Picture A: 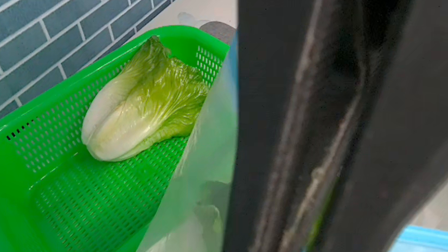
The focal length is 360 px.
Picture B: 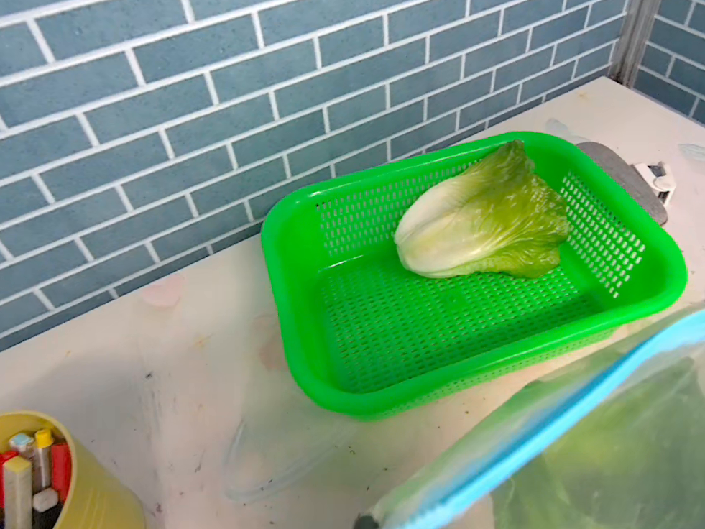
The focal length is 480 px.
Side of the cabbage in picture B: right.
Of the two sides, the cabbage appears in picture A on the left.
